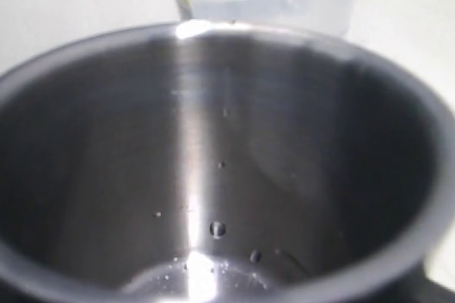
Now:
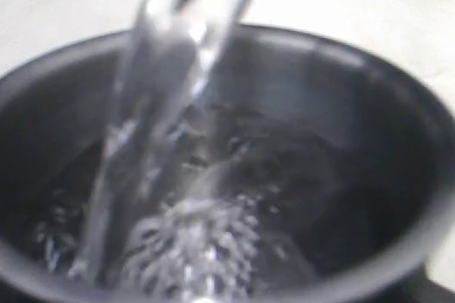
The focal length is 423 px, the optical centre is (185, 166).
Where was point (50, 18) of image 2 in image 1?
out of view
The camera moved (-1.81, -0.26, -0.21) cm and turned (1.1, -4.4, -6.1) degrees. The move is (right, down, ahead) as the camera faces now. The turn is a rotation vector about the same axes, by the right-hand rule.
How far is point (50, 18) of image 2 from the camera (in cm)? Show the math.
Match in image 1: out of view, so can't triangulate
Estimated depth ≈ 40.3 cm
